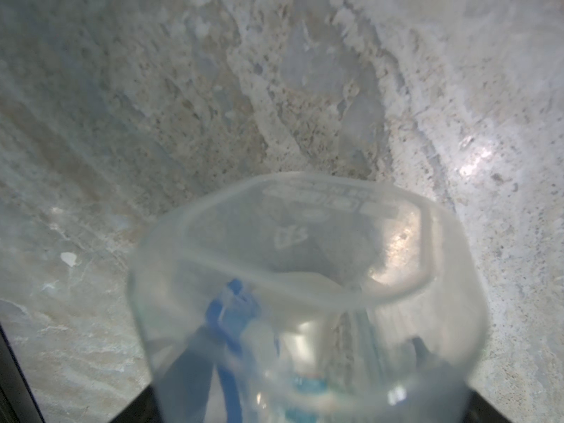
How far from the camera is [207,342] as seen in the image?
12.7 centimetres

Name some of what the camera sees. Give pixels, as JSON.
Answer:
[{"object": "blue toothbrush", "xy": [231, 330]}]

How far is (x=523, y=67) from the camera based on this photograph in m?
0.070

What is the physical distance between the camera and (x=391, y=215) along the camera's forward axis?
91mm

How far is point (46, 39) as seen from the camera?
0.276 ft

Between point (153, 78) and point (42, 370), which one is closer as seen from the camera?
point (153, 78)

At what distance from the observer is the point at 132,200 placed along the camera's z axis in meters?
0.108

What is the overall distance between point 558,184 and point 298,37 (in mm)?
112

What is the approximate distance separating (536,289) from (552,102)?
84 mm

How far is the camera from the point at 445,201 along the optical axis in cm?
9.2

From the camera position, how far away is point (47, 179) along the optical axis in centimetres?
10.9

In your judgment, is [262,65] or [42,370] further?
[42,370]

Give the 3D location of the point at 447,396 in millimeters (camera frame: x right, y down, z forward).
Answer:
(47, 49, 64)

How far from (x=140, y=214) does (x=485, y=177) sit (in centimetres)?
14.5

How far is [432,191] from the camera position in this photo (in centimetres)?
9.0

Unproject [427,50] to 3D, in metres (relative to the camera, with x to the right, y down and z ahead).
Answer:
(0.047, -0.048, 0.072)

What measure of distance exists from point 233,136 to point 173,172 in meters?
0.030

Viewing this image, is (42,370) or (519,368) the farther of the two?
(42,370)
